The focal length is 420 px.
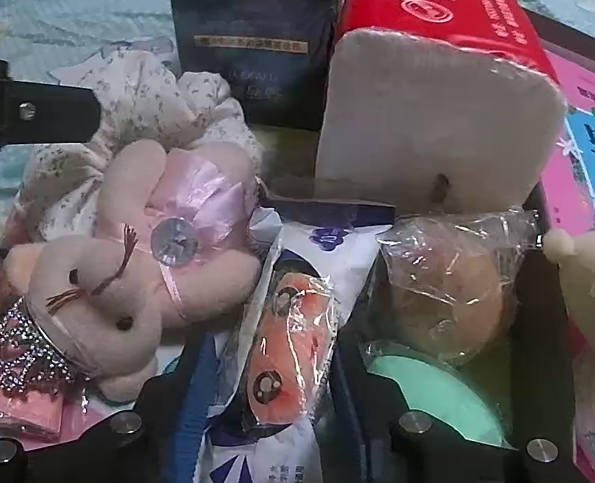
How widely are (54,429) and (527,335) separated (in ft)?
0.523

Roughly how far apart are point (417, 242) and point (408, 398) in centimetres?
4.5

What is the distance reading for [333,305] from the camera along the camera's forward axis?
0.117m

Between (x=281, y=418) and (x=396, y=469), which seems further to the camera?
(x=281, y=418)

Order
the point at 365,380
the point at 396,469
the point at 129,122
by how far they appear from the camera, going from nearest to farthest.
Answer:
the point at 396,469, the point at 365,380, the point at 129,122

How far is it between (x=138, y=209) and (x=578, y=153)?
228mm

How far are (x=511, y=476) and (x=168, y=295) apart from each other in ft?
0.338

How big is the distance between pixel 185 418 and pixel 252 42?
0.516 ft

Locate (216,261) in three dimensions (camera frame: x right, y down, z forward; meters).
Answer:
(-0.025, 0.006, 0.130)

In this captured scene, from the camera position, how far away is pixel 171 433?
75 millimetres

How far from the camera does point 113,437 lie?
0.070m

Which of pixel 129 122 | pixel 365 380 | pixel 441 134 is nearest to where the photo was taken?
pixel 365 380

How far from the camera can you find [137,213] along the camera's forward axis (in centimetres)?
12.9

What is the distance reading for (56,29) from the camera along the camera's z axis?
245 mm

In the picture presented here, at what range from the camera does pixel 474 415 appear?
0.100m

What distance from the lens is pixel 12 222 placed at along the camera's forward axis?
14.5 cm

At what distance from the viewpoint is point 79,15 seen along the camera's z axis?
0.256 metres

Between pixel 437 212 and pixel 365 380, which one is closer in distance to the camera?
pixel 365 380

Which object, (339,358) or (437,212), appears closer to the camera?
(339,358)

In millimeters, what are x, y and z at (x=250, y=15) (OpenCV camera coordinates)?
(-20, -98, 166)

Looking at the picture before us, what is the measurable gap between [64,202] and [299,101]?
11.6 cm

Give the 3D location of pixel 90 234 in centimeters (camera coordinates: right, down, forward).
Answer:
(-7.2, -0.2, 13.6)

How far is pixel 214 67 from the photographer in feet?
0.616
